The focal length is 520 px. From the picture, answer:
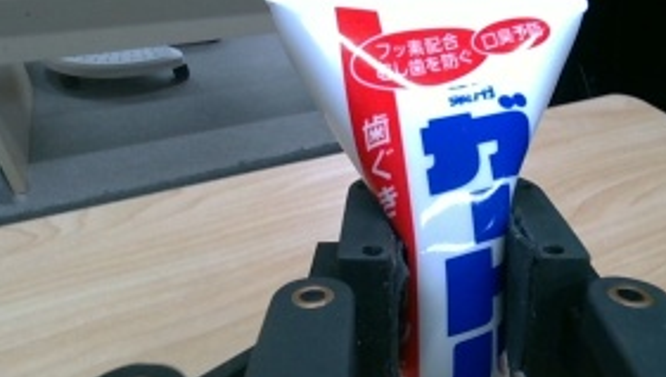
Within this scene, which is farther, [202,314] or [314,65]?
[202,314]

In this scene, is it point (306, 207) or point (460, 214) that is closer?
point (460, 214)

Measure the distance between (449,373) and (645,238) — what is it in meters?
0.292

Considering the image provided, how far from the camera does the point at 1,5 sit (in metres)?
1.128

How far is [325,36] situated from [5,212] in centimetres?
144.5

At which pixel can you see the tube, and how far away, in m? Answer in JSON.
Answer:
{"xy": [453, 126], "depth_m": 0.083}

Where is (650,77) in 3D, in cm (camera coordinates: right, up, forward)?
(71.1, 25.0, 107.8)

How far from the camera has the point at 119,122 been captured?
1.651 metres

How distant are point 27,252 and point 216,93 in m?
1.556

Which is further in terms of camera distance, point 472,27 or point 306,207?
point 306,207

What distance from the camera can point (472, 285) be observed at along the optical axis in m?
0.085

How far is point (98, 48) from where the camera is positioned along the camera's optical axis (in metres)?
1.244

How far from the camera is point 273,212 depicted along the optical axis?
0.339 metres

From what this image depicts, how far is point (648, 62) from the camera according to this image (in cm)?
107.8

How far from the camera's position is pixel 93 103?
174.9cm

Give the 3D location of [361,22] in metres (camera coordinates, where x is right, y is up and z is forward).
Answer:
(0.005, 0.028, 0.086)

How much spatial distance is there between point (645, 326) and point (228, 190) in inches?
12.45

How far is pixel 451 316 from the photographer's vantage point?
0.280 feet
